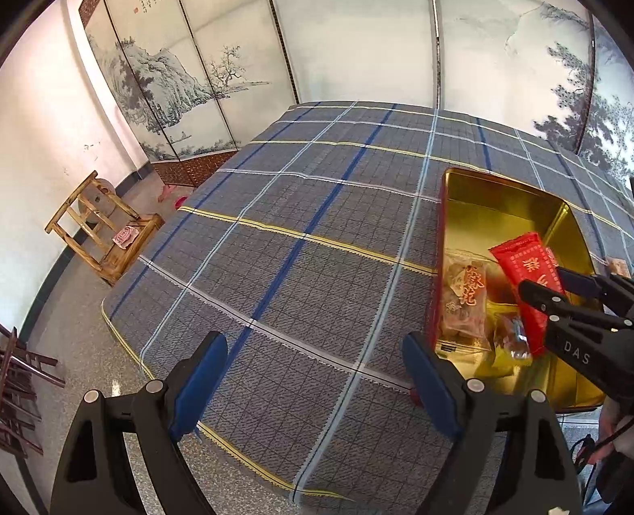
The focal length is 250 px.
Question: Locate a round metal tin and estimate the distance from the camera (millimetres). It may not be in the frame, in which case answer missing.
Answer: missing

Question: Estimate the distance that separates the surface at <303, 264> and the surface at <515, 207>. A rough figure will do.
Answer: 266 millimetres

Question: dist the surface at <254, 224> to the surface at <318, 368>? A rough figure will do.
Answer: 193 millimetres

